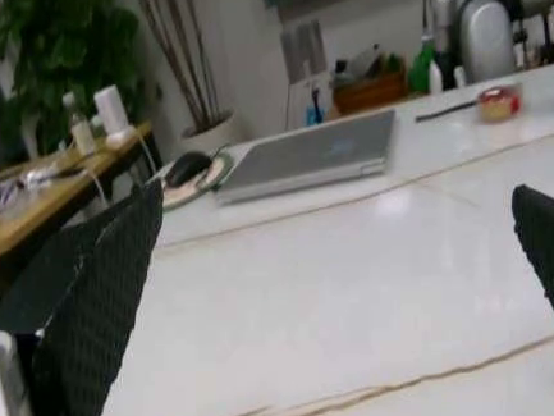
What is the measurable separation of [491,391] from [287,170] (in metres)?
0.452

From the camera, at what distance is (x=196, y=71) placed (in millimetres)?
2673

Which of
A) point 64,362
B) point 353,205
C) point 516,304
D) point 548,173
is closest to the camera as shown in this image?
point 64,362

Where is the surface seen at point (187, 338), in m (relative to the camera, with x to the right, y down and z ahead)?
(-0.102, 0.112, 0.486)

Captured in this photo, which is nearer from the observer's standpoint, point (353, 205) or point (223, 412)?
point (223, 412)

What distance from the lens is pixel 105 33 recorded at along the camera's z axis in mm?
2547

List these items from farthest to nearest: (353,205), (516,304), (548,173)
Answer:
(353,205) > (548,173) > (516,304)

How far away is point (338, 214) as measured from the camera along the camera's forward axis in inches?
22.66

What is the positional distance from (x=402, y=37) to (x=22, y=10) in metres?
2.102

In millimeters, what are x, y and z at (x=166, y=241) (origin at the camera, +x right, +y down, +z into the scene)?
(-185, 42, 709)

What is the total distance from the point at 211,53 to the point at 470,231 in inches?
95.97

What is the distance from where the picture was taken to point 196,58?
2664 millimetres

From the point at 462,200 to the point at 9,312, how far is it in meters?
0.500

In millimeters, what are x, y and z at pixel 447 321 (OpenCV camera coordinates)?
(152, 76, 366)

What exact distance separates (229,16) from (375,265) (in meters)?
2.314

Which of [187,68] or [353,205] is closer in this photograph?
[353,205]

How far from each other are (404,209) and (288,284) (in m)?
0.168

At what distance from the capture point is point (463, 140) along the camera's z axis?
0.609 metres

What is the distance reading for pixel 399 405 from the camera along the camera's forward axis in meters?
0.321

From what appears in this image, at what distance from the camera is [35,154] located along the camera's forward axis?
2787mm

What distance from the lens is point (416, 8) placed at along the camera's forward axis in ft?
7.048

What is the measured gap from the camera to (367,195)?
0.587 meters
